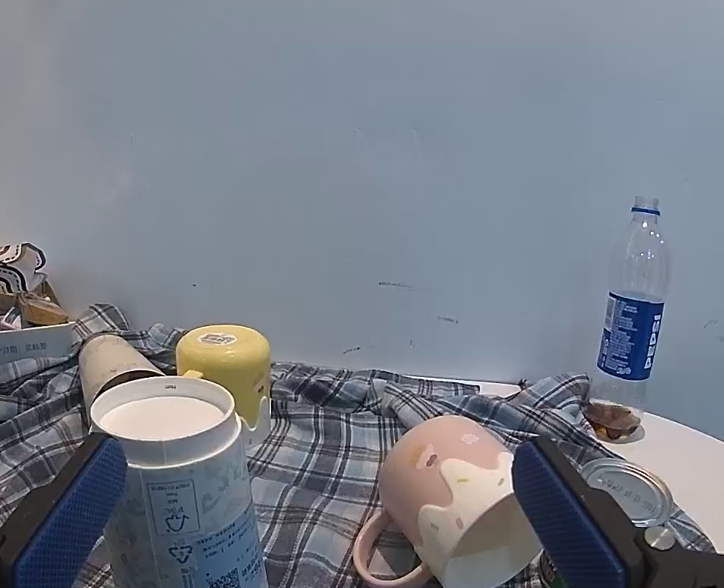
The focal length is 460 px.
> Would you say the spot at pixel (320, 116) sits under 0.3 meters away from the camera?
A) No
B) Yes
A
> If you stretched a string from the spot at pixel (486, 275) straight to the spot at pixel (320, 116), how long would it be?
A) 0.139 meters
B) 0.038 meters
C) 0.073 meters
D) 0.266 meters
D
> Camera distance of the spot at pixel (277, 117)?
A) 0.782 meters
B) 0.512 meters
B
> Quick one: depth of the spot at pixel (486, 275)?
A) 1.488 meters
B) 0.881 meters
C) 2.513 meters
D) 0.522 meters
D
> depth check: the spot at pixel (132, 206) vs the spot at pixel (113, 401), which is farther
A) the spot at pixel (132, 206)
B) the spot at pixel (113, 401)
A
> If I'm looking through this camera, how far away is the spot at pixel (659, 263)?
A) 0.523 meters
B) 0.748 meters
C) 0.366 meters
C
